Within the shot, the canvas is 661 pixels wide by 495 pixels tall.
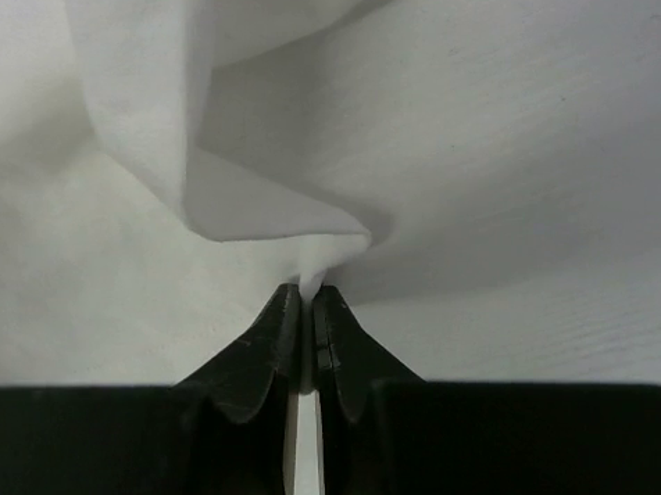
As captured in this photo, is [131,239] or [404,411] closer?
[404,411]

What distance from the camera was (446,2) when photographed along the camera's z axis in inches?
4.62

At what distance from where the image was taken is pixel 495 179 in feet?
0.441

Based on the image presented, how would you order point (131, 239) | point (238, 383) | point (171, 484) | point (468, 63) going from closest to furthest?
point (171, 484), point (238, 383), point (468, 63), point (131, 239)

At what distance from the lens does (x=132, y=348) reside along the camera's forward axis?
0.530 ft

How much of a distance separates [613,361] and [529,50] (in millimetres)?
90

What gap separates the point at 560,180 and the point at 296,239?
0.219ft

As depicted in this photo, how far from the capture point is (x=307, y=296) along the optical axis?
5.86 inches

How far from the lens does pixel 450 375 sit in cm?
16.1

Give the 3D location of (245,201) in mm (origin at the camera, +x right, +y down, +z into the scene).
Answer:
(-21, -12, 136)

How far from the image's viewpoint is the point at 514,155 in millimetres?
132

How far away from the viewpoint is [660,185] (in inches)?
5.27

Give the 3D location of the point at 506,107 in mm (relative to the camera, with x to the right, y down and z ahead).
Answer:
(41, -33, 127)

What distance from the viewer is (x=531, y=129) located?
0.423 feet

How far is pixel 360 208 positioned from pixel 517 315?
0.174 ft

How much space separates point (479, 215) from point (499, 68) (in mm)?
36

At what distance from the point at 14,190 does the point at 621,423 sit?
0.472 feet

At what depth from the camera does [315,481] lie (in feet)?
0.590

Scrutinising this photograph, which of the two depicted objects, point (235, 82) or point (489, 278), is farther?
point (489, 278)

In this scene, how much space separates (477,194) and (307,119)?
0.046 meters

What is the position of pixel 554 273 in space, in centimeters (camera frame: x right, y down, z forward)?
(5.8, 0.7, 14.5)

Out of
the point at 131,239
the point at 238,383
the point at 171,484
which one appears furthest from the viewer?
the point at 131,239
